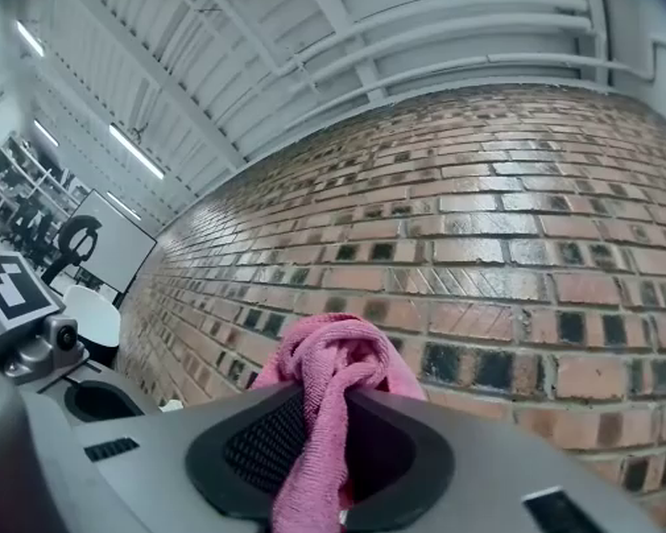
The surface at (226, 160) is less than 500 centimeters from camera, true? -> Yes
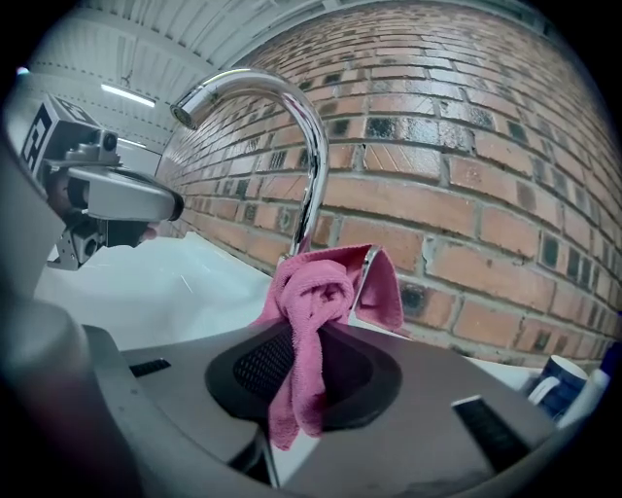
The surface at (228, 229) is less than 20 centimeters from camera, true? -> No
